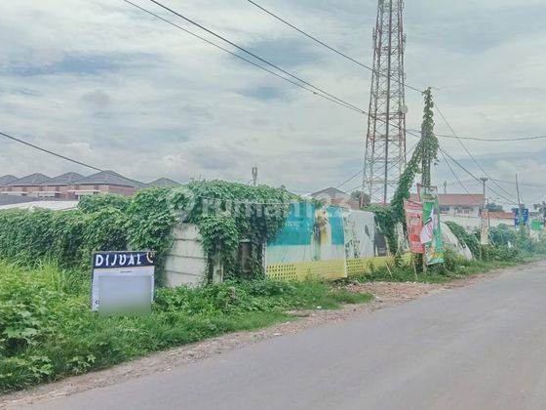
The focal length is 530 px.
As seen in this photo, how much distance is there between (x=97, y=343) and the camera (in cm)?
692

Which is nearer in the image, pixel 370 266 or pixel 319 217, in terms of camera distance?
pixel 319 217

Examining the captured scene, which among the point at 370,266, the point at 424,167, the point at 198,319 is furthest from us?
the point at 424,167

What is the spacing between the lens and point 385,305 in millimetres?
12948

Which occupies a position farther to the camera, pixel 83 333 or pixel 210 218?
pixel 210 218

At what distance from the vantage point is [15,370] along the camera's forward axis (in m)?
5.97

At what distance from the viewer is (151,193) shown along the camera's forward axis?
43.2ft

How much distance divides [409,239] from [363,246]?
2.59 meters

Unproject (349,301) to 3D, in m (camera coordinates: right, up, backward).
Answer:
(1.89, -2.38, -13.17)

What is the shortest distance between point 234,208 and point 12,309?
21.8 ft

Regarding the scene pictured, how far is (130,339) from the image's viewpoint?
7.47m

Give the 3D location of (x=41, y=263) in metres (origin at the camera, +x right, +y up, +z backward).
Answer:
(-6.06, -1.52, -13.70)

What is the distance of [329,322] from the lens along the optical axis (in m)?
10.2

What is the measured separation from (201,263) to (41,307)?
5.28 metres

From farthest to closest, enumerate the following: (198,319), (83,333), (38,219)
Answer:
(38,219), (198,319), (83,333)

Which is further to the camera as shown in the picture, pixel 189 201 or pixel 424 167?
pixel 424 167

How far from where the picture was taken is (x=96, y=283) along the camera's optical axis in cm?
833

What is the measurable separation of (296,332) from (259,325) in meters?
0.79

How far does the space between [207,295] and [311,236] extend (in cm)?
540

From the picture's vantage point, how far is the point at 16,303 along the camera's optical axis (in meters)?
6.97

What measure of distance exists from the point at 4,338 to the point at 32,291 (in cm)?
110

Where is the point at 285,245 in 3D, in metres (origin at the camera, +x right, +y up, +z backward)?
(0.33, -1.10, -14.38)

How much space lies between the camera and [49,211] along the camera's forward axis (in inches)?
621
